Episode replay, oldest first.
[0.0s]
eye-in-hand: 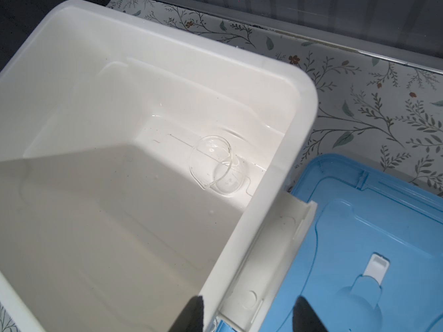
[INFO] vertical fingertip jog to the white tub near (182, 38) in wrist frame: 0.103 meters up
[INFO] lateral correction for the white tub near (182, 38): left
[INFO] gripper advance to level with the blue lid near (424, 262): 0.117 meters
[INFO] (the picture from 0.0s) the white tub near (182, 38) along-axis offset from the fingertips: 0.160 meters
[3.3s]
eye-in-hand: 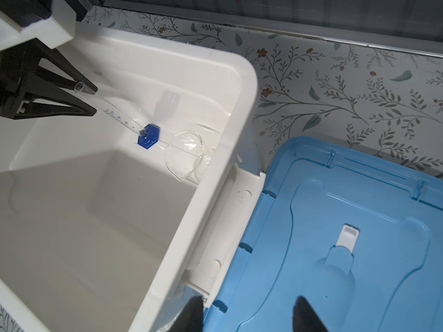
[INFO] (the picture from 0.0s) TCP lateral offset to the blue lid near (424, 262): 0.196 meters right
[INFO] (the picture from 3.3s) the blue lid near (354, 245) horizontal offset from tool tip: 0.130 meters right
